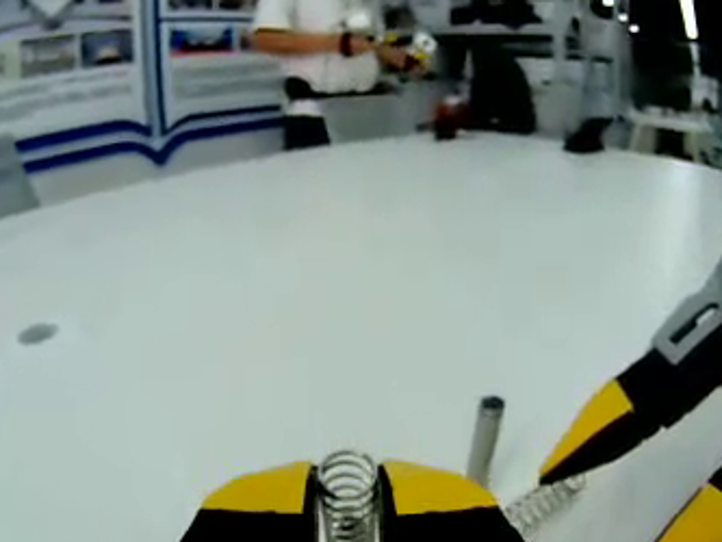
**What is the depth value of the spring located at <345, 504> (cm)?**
10.8 cm.

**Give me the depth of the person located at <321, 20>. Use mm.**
1331 mm.

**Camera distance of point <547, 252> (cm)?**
50.3 cm.

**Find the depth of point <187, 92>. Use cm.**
203.1 cm.

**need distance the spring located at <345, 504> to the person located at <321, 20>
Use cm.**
150.6 cm.

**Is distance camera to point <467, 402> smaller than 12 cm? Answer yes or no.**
No.

